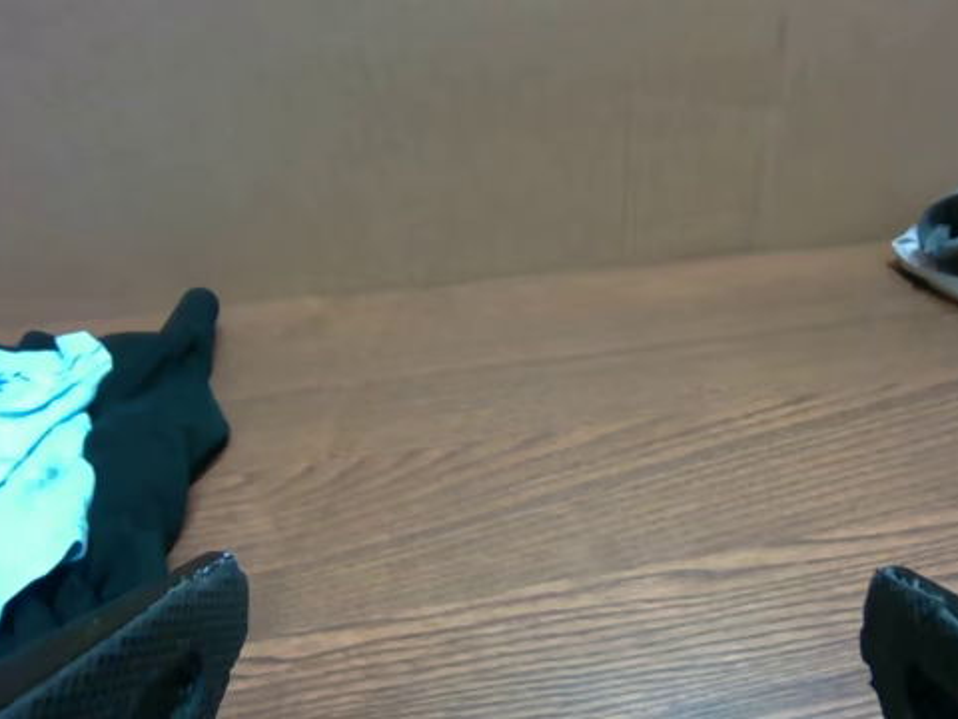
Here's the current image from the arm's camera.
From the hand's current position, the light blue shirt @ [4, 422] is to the left.
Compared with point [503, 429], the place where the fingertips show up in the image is lower.
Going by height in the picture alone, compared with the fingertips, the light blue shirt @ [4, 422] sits higher.
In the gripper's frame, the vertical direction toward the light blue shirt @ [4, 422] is down.
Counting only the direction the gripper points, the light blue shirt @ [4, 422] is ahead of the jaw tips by 10.2 inches.
